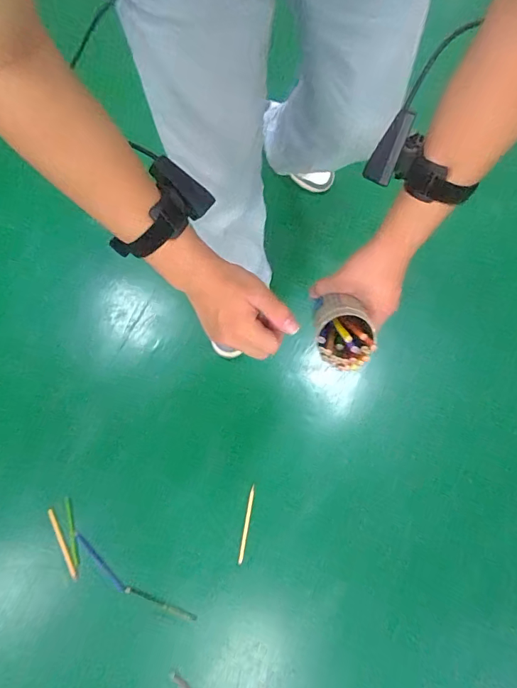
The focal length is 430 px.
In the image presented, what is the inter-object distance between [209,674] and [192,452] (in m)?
0.462

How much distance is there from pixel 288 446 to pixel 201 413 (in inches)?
9.08

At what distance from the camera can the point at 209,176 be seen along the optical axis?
0.598 meters

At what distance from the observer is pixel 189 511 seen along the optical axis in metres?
0.994

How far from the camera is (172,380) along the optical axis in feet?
3.548

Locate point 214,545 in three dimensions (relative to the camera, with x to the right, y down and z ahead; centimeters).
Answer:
(-10.1, 46.0, 97.3)

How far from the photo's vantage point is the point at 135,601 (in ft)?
3.096

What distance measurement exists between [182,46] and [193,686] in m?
1.140

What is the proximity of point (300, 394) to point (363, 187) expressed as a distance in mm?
607

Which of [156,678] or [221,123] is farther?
[156,678]

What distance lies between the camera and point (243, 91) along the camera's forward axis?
529 mm

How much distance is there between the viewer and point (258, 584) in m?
0.949

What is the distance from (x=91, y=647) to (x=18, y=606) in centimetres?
18.1

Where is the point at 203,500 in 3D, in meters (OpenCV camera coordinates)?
(-0.129, 0.367, 0.997)

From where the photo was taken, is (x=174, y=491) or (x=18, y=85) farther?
(x=174, y=491)

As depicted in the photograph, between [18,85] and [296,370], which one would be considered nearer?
[18,85]

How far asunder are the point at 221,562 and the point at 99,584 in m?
0.274

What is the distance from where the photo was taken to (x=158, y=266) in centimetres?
43.7

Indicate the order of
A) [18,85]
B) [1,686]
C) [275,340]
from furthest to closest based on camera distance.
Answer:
1. [1,686]
2. [275,340]
3. [18,85]

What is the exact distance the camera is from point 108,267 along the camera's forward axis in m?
1.112

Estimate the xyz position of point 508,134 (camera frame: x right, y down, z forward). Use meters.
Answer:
(0.199, -0.167, 0.338)

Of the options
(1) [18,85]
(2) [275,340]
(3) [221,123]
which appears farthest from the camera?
(3) [221,123]

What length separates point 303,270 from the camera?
4.054 ft
